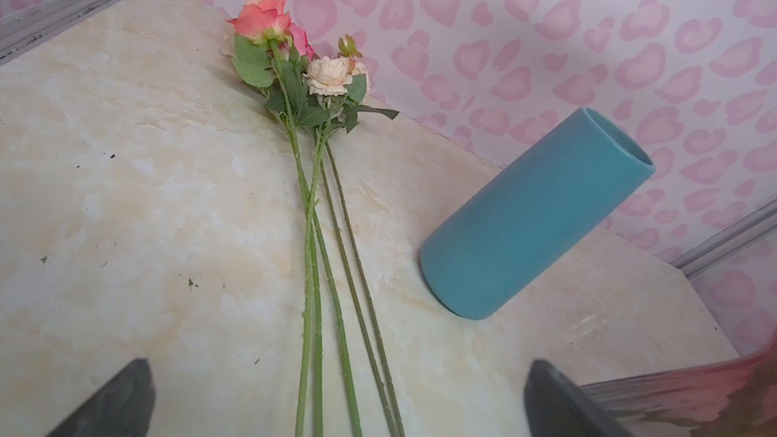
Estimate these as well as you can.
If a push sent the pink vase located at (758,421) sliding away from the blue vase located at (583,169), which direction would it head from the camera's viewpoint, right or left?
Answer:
right
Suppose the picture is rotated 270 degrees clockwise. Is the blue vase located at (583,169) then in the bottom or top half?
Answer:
top
